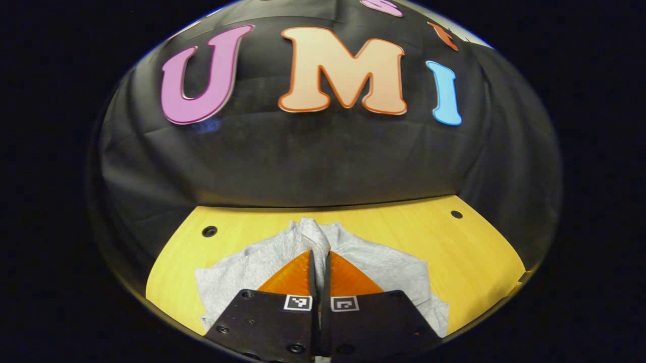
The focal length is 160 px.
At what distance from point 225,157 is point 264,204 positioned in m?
0.202

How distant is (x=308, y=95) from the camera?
0.322m

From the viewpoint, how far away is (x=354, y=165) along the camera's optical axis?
433mm

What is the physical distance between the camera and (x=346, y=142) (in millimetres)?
398

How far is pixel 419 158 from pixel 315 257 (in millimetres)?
470

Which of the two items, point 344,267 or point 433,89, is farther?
point 433,89

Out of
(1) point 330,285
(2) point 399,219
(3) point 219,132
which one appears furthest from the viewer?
(2) point 399,219

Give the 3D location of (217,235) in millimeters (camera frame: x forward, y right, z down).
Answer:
(359, -295, 165)

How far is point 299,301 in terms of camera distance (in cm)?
6.3

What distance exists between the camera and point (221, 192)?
1.416ft

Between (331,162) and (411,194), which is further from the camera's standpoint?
(411,194)

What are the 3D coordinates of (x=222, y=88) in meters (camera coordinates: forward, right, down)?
(0.262, -0.238, -0.255)

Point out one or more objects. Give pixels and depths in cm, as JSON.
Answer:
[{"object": "grey sleeve fabric", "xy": [313, 234], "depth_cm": 15.1}]

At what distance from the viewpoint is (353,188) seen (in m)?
0.470

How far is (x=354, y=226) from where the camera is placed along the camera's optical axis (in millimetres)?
424

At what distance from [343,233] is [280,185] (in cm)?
22.6

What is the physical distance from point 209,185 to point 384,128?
1.792 feet

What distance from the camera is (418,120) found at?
0.385 metres
